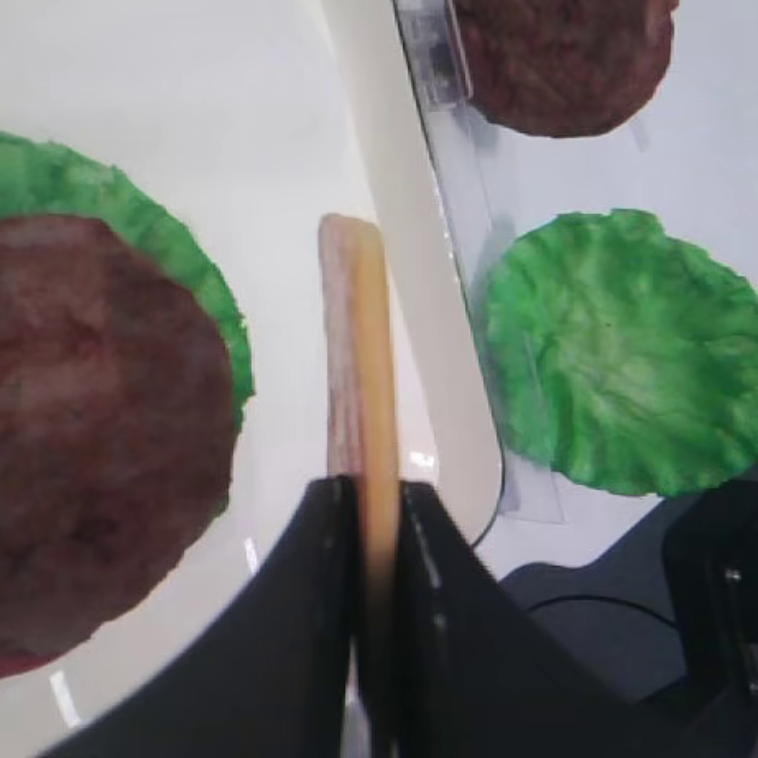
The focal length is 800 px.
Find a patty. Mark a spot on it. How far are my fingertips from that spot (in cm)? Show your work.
Where the fingertips would meet: at (372, 512), depth: about 12.1 cm
Patty: at (36, 413), depth: about 16.8 cm
Forward = object depth - fingertip depth = 16.8 - 12.1 = 4.7 cm
Right of the fingertips: about -6.9 cm
Down from the fingertips: about -1.0 cm
Total distance = sqrt(forward^2 + right^2 + down^2) = sqrt(4.7^2 + (-6.9)^2 + (-1.0)^2) = 8.4 cm
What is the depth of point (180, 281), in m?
0.192
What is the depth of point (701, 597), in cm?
43.6
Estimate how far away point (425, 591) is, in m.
0.085
